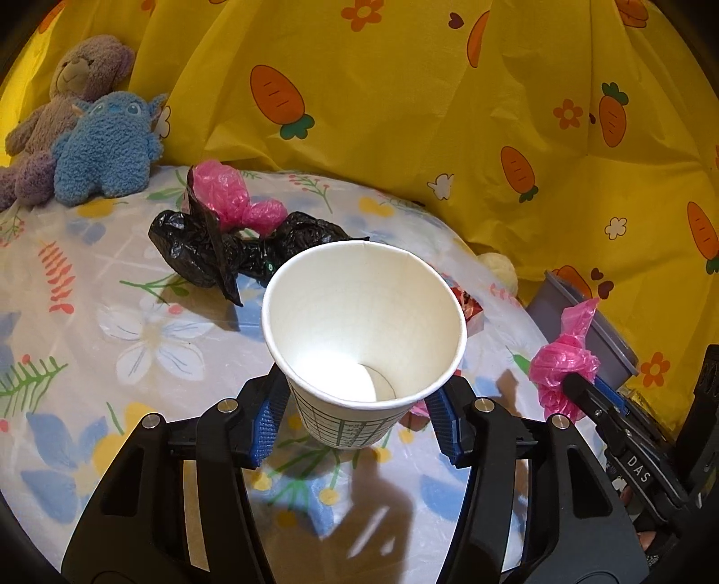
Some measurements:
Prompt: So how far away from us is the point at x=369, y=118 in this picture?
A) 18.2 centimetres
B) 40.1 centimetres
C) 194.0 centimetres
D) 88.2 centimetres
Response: B)

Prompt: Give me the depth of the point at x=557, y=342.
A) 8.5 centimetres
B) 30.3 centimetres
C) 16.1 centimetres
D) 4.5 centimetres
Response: C)

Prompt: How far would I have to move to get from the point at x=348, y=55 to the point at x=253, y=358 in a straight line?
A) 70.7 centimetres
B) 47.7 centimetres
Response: B)

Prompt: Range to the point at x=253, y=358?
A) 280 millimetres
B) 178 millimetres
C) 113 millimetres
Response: B)

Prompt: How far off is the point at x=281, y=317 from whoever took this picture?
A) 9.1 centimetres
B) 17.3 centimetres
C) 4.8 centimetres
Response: A)

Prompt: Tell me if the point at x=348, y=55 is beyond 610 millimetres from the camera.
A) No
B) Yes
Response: A)

